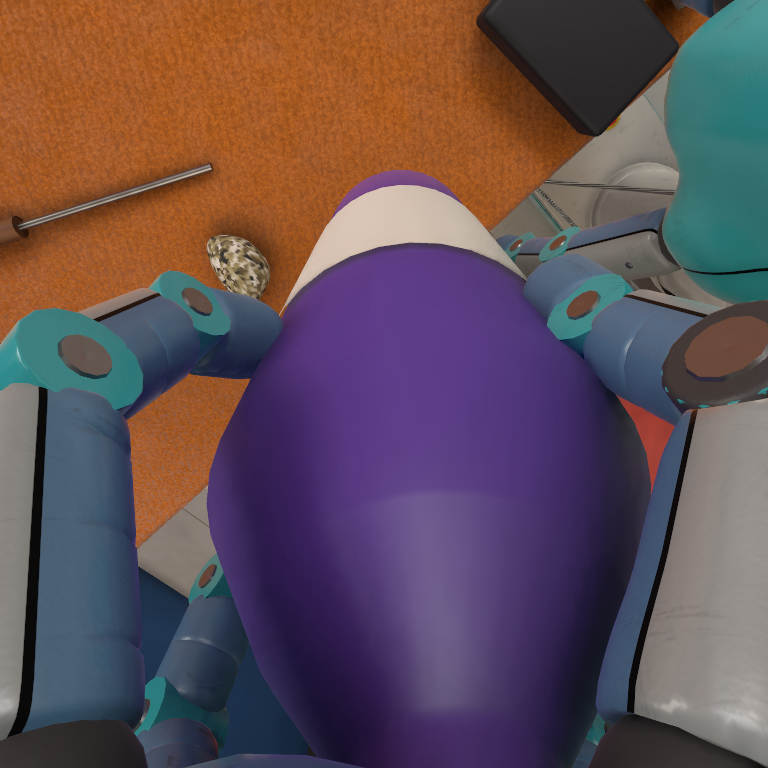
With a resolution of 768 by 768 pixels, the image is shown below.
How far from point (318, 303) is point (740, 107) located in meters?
0.082

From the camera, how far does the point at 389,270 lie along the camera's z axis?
10.3 cm

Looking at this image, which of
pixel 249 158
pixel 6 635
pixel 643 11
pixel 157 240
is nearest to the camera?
pixel 6 635

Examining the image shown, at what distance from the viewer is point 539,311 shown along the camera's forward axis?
0.321 ft

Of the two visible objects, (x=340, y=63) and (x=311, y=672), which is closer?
(x=311, y=672)

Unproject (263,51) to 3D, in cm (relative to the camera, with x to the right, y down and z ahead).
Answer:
(-10.6, -29.2, 49.9)

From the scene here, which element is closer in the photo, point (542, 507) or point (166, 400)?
point (542, 507)

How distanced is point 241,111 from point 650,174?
720mm

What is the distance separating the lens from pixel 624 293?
82 millimetres

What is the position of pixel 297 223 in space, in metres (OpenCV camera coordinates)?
(-0.086, -0.160, 0.567)

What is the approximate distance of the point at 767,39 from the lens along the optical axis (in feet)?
0.317

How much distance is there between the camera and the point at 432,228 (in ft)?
0.437

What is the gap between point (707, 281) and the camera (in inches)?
4.99

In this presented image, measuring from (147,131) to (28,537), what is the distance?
1.878ft

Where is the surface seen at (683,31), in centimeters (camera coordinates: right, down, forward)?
(26.0, -30.6, 49.4)

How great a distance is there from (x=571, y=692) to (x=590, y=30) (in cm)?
52.1

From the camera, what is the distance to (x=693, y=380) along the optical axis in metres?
0.061

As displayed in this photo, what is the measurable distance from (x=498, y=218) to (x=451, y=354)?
1.732ft

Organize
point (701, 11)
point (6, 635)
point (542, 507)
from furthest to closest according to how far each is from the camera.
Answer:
point (701, 11), point (542, 507), point (6, 635)

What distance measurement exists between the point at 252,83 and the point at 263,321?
492 mm

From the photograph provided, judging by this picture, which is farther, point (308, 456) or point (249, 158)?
point (249, 158)

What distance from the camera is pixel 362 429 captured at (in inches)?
2.72

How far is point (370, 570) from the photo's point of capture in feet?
0.197
